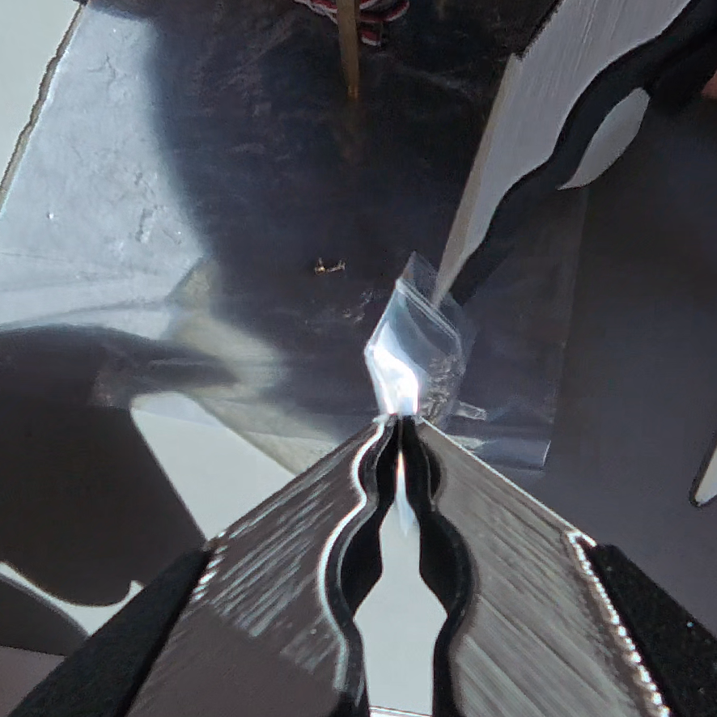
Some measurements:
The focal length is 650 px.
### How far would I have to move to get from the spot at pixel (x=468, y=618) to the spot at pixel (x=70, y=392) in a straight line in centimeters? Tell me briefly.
About 15.6 centimeters, straight-line.

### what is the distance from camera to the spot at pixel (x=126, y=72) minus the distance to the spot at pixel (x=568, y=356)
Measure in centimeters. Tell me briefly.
5.1 centimeters more distance.

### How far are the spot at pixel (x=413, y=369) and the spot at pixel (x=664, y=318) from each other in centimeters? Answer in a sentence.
They're about 8.4 centimeters apart.

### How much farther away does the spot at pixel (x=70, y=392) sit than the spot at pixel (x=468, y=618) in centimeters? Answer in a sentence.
It's 12.1 centimeters farther away.

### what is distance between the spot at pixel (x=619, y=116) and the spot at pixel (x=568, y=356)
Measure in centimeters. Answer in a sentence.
I'd say 6.3 centimeters.

